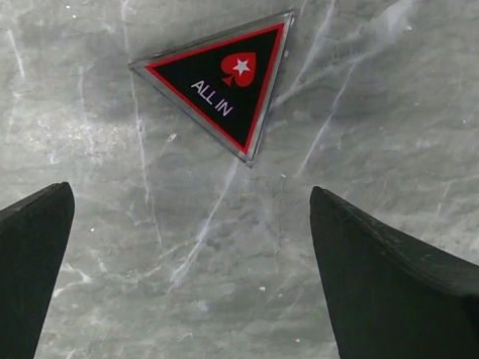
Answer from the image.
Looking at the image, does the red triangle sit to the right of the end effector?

yes

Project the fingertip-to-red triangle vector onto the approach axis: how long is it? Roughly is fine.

54 millimeters

